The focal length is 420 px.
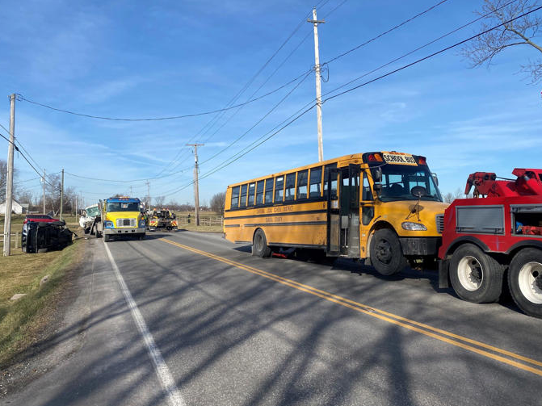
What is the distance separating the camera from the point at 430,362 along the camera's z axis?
480cm

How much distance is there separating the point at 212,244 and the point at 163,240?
4.73 m

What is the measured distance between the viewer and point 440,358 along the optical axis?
4914 millimetres

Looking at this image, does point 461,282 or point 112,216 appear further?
point 112,216

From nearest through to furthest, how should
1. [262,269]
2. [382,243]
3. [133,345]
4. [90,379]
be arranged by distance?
[90,379], [133,345], [382,243], [262,269]

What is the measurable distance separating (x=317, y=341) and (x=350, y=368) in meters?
0.99

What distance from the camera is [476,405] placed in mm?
3753

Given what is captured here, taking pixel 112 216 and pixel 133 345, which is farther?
pixel 112 216

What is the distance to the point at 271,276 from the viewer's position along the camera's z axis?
11.2 metres

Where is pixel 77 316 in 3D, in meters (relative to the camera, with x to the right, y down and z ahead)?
(-3.54, 2.09, 7.66)

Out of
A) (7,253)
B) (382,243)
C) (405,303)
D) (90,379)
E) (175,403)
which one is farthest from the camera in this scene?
(7,253)

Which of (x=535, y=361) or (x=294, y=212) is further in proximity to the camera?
(x=294, y=212)

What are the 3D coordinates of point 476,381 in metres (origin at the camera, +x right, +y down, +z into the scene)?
(2.07, 1.79, 4.27)

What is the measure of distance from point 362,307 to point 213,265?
730 cm

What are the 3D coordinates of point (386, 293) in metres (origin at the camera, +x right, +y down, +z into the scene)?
(2.36, 1.85, 8.61)

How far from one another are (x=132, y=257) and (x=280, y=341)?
1268 centimetres

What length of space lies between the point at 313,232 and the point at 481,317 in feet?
20.7

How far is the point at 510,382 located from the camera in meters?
4.21

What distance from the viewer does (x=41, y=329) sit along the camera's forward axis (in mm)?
7068

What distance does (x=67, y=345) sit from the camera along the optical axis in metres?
6.03

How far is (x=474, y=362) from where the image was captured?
4769 millimetres

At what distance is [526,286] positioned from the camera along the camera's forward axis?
663 cm

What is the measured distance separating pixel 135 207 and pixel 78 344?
22654 millimetres
